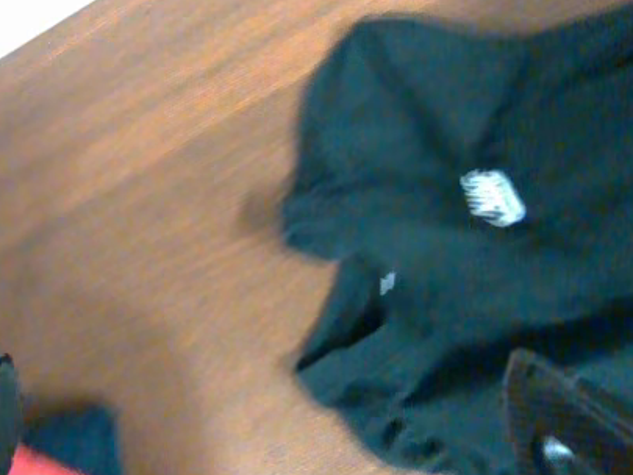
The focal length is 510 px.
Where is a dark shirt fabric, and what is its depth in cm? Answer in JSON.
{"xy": [605, 107], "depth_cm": 31.1}
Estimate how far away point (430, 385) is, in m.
0.30
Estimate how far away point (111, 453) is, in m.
0.32
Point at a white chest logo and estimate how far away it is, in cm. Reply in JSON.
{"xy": [491, 197], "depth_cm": 31.4}
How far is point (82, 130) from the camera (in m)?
0.39
